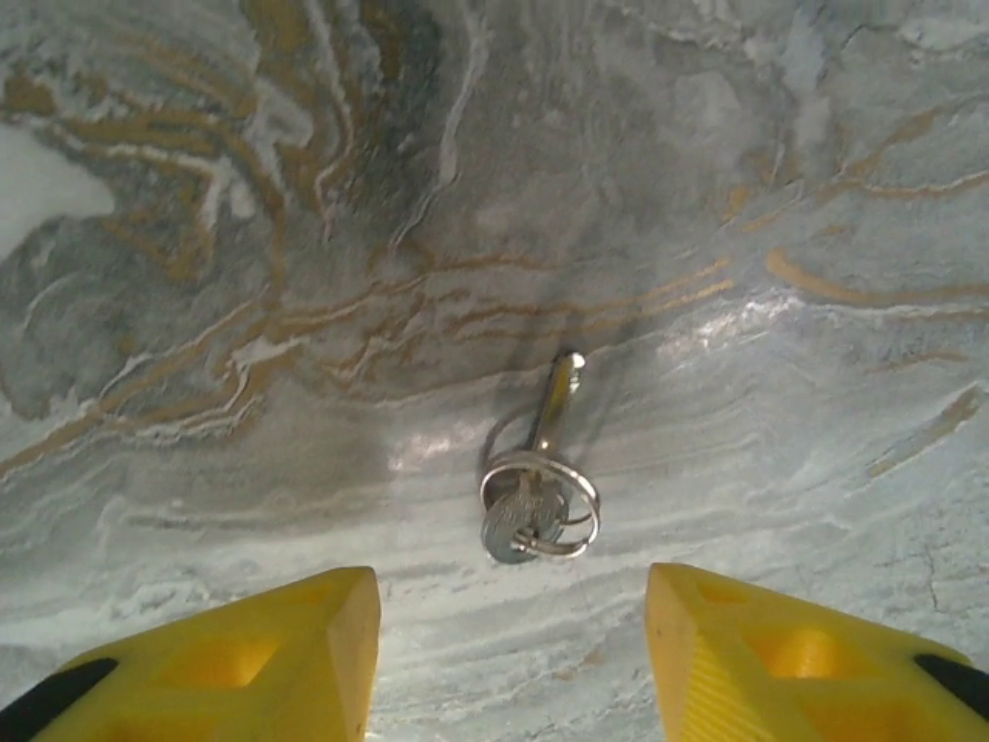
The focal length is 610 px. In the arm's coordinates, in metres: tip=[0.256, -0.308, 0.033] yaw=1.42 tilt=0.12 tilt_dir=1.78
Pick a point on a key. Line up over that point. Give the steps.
Key: pixel (533, 492)
Spot straight below the gripper: (500, 535)
Gap right in the picture: about 0.006 m
Gap up in the picture: about 0.010 m
Picture right, in the arm's axes = (cos(yaw), sin(yaw)) = (cos(1.42), sin(1.42)) = (0.150, 0.989)
Picture up, in the arm's axes = (-sin(yaw), cos(yaw)) = (-0.989, 0.150)
Move = gap right * picture right + gap up * picture up = 0.006 * (0.150, 0.989) + 0.010 * (-0.989, 0.150) = (-0.009, 0.007) m
Target = tip + move = (0.256, -0.308) + (-0.009, 0.007) = (0.247, -0.301) m
Length of the move = sqrt((-0.009)^2 + 0.007^2) = 0.011 m
Lined up to begin with (within 0.02 m)? 0.011 < 0.02, so yes
